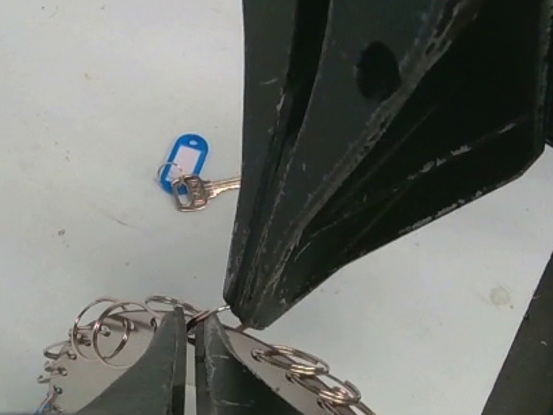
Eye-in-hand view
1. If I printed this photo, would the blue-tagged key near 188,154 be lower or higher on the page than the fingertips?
Higher
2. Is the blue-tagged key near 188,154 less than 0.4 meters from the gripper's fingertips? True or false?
True
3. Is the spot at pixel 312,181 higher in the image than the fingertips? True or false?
True
